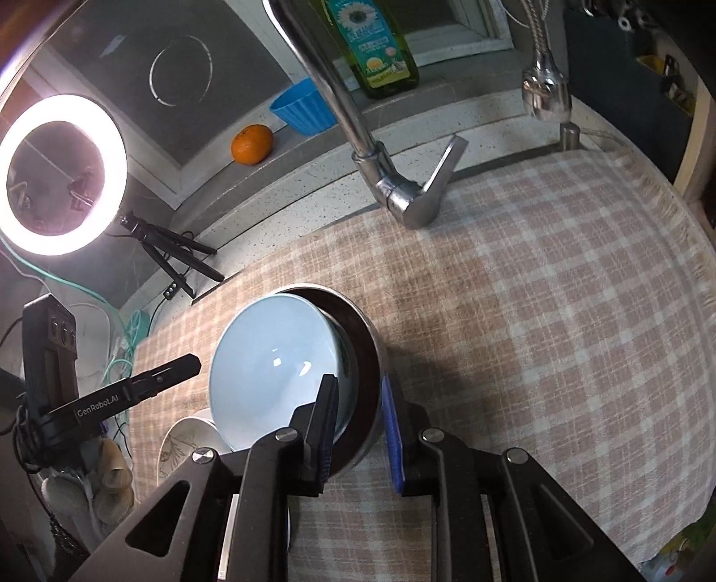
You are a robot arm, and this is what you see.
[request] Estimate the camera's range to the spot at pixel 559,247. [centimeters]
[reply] 19.8 centimeters
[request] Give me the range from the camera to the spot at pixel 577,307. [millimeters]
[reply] 176 millimeters
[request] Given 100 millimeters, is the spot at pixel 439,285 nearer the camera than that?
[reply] no
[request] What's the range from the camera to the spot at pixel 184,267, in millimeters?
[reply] 501 millimeters
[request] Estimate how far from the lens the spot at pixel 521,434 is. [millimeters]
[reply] 165 millimeters
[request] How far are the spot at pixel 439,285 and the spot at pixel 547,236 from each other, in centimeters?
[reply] 11.7 centimeters
